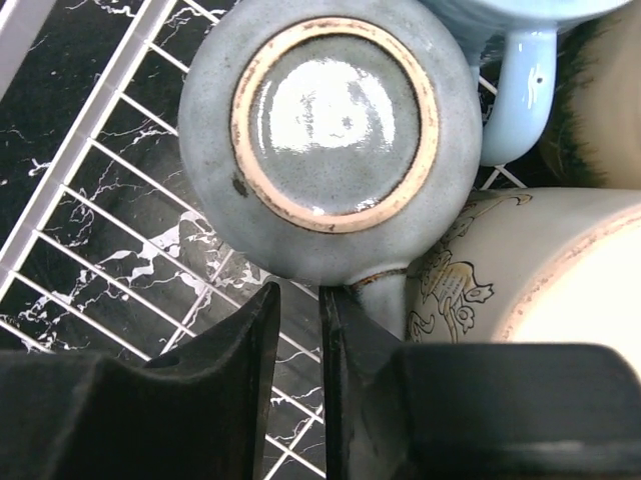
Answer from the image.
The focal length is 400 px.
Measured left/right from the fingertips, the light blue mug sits 2.4 inches right.
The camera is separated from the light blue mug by 4.3 inches.
